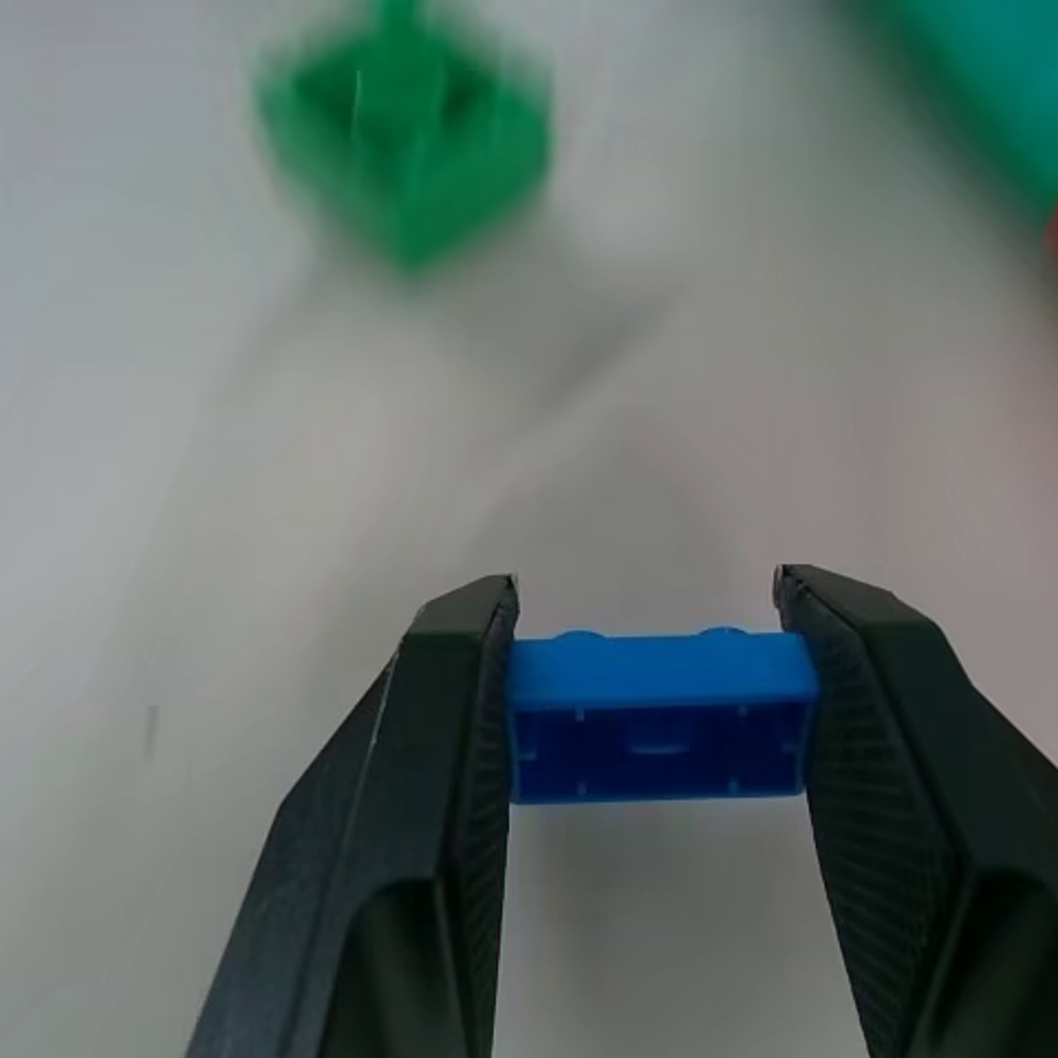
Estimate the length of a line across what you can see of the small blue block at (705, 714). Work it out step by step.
Actual span ≈ 2.8 cm
Edges: (512, 718), (810, 713)
Span in pixels = sqrt((810 - 512)^2 + (718 - 713)^2) = 298 px
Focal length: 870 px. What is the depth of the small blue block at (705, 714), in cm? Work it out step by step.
Depth = focal length * actual span / span in pixels = 870 * 2.8 / 298 = 8.2 cm
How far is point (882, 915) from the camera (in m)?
0.070
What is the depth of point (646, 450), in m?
0.130
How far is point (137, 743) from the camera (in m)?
0.110
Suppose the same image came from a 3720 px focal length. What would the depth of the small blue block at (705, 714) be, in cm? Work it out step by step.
Depth = focal length * actual span / span in pixels = 3720 * 2.8 / 298 = 35.0 cm
